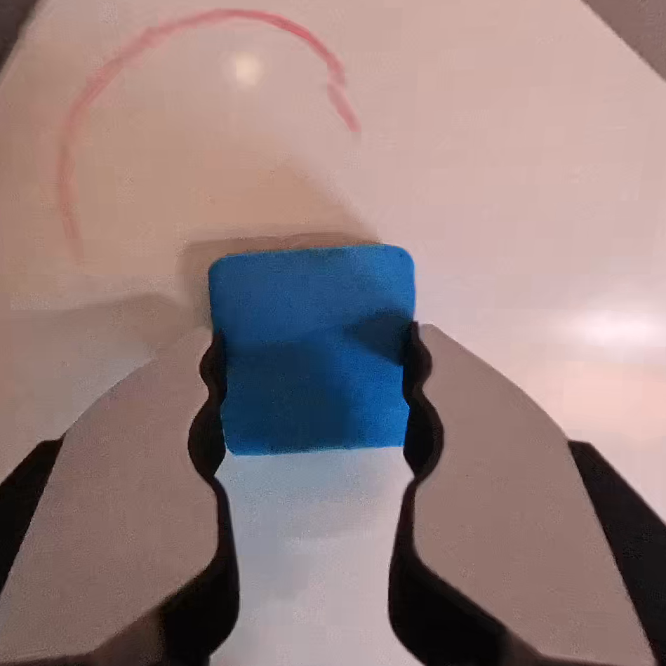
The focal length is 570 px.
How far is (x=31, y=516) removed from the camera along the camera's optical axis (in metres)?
0.076

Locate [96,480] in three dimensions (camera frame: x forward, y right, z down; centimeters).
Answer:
(8.2, -3.6, 2.3)

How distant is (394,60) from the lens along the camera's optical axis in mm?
149

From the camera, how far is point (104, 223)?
0.500 ft

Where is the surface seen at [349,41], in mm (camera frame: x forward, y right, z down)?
(148, 4, -72)

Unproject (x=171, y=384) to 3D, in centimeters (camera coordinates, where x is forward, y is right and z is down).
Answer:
(10.5, -3.0, 1.0)

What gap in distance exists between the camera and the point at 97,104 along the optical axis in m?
0.148

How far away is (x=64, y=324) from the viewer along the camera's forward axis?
15.6cm

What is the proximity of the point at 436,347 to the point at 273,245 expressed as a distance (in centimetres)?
5.9

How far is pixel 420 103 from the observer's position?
5.93 inches

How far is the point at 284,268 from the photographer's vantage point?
13.4cm

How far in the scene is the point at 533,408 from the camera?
100 millimetres

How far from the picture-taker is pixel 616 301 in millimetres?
160
